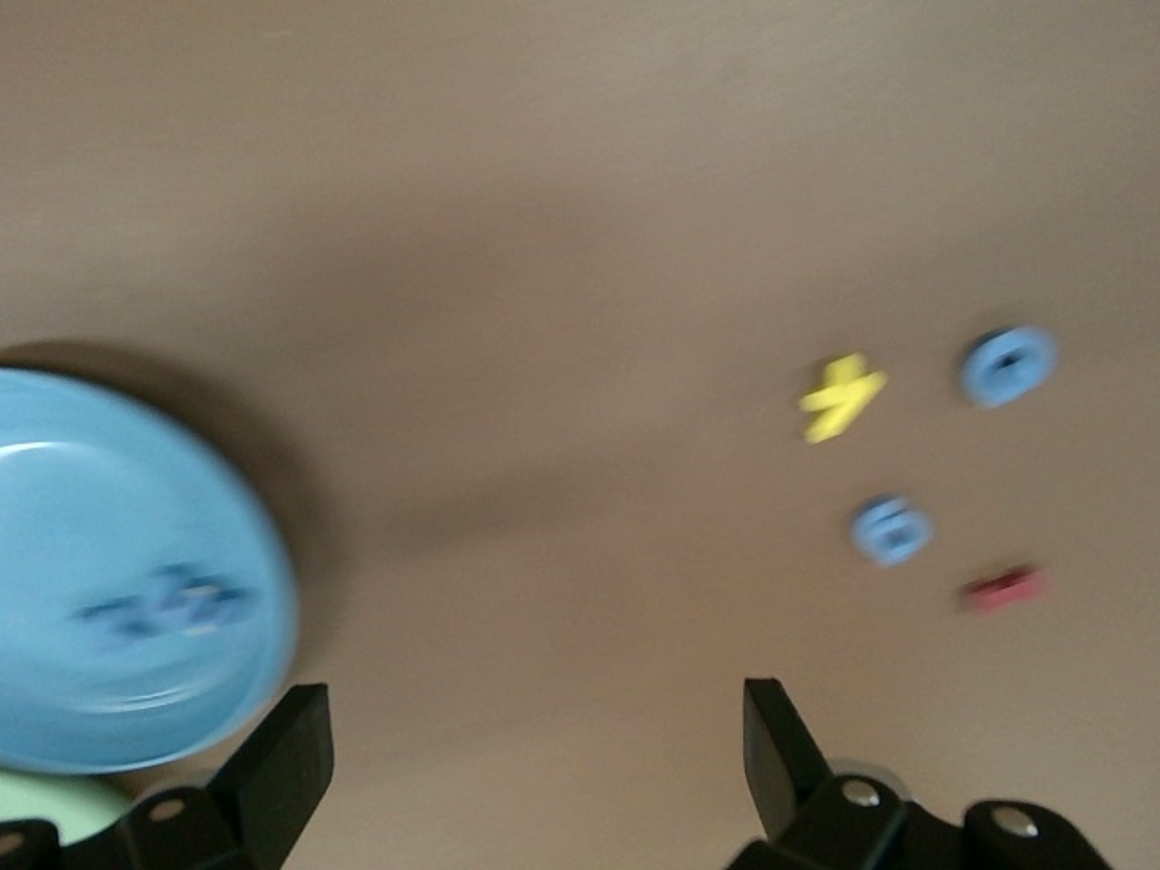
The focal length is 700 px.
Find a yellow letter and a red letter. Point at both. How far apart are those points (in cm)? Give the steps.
Yellow letter: at (841, 394), depth ≈ 29.8 cm
Red letter: at (1001, 586), depth ≈ 34.5 cm
Difference across the image ≈ 13.4 cm
Depth difference = 34.5 - 29.8 = 4.7 cm
Total distance = √(difference across the image² + depth difference²) = √(13.4² + 4.7²) = 14.2 cm
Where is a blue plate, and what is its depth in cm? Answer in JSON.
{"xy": [75, 454], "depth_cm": 29.2}
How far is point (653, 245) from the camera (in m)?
0.28
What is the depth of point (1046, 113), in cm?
26.6
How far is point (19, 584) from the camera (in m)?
0.31
